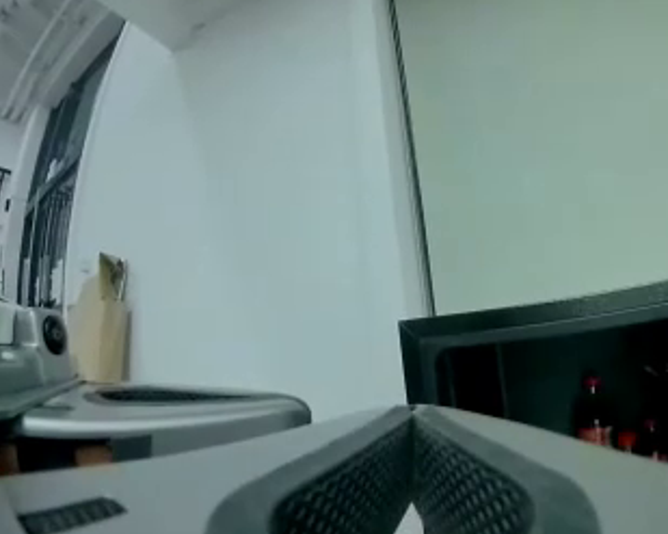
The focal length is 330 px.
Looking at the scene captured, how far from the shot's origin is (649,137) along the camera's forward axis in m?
0.71

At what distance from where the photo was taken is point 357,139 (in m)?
0.98

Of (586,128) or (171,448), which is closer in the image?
(171,448)

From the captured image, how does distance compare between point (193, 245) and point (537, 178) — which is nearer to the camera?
point (537, 178)

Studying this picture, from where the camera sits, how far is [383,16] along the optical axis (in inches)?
44.05

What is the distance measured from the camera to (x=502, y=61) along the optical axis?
38.26 inches

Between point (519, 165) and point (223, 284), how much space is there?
1.12 metres

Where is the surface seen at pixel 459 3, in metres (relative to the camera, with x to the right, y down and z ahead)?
(0.492, -1.146, 1.079)

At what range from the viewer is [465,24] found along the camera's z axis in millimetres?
1056

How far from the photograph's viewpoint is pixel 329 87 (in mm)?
1084

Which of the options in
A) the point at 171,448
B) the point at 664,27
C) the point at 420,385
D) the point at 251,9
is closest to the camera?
the point at 171,448

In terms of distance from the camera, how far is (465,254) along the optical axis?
0.98 metres

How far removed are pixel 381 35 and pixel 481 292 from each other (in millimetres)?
1018

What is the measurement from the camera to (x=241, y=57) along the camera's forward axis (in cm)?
137.8

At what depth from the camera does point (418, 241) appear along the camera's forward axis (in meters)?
1.03

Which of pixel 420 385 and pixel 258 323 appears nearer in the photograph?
pixel 420 385

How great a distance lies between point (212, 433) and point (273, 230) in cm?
105.1

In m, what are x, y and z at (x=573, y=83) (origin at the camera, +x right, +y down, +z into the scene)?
(0.822, -0.651, 0.840)

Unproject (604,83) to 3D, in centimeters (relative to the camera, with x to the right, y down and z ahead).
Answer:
(92.2, -64.6, 78.5)

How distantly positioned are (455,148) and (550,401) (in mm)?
855

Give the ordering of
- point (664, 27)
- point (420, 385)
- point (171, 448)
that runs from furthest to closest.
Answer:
1. point (664, 27)
2. point (420, 385)
3. point (171, 448)

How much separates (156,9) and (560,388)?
2.45 metres

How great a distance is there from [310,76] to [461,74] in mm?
581
